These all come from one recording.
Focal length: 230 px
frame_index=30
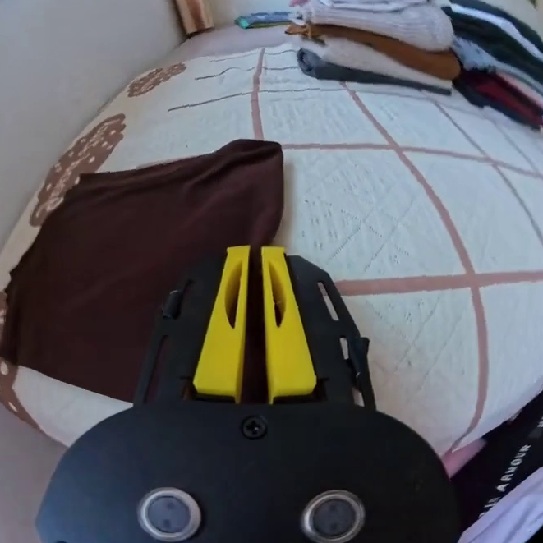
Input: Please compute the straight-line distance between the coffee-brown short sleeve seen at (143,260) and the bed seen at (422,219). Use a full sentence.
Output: The Euclidean distance from the coffee-brown short sleeve seen at (143,260) to the bed seen at (422,219) measures 305 millimeters.
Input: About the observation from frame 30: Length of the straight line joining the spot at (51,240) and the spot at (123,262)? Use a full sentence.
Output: A straight line from the spot at (51,240) to the spot at (123,262) would be 148 millimeters long.
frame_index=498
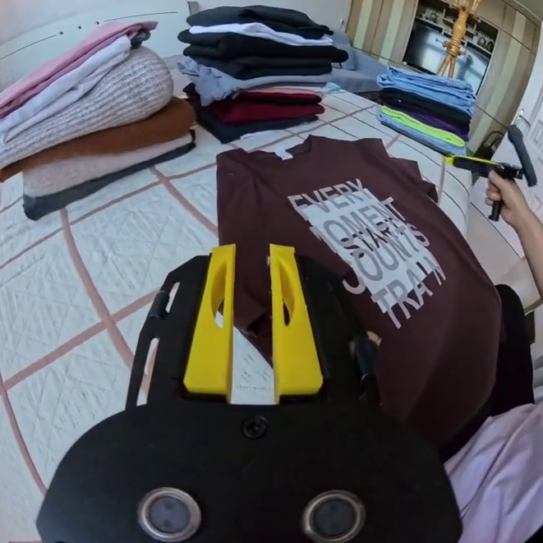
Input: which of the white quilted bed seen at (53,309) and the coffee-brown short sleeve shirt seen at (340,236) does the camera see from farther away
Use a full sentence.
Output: Of the white quilted bed seen at (53,309) and the coffee-brown short sleeve shirt seen at (340,236), the camera is farther from the coffee-brown short sleeve shirt.
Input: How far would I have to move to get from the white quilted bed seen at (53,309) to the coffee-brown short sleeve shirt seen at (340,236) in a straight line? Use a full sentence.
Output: The direct distance between the white quilted bed seen at (53,309) and the coffee-brown short sleeve shirt seen at (340,236) works out to 449 millimeters.
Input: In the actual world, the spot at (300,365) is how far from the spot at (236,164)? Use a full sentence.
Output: Measured point to point, the spot at (300,365) and the spot at (236,164) are 422 millimeters apart.
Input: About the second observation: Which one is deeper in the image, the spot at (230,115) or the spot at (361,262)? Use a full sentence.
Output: For the spot at (361,262) versus the spot at (230,115), the deeper object is the spot at (230,115).
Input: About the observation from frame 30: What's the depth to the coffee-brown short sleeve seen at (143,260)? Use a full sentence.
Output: Relative to the camera, the coffee-brown short sleeve seen at (143,260) sits at a depth of 221 millimeters.
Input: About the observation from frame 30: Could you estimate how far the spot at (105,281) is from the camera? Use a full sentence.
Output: The estimated depth of the spot at (105,281) from the camera is 210 millimeters.
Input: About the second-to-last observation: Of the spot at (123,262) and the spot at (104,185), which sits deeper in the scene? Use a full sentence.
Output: Between the spot at (123,262) and the spot at (104,185), the more distant from the lens is the spot at (104,185).
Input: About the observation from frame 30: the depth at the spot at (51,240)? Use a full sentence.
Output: Seen from the camera, the spot at (51,240) lies at a depth of 228 millimeters.
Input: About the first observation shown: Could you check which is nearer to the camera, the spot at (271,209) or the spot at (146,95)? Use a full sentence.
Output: Looking at the spot at (271,209) and the spot at (146,95), the camera sits closer to the spot at (271,209).
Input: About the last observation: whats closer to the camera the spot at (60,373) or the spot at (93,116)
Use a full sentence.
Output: The spot at (60,373) and the spot at (93,116) differ in depth, and the closer of them is the spot at (60,373).
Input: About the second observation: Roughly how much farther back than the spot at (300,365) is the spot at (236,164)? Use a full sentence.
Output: From the camera, the spot at (236,164) is more distant than the spot at (300,365) by 342 millimeters.
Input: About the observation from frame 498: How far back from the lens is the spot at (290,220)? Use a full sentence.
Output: The spot at (290,220) lies at roughly 366 millimeters from the camera.
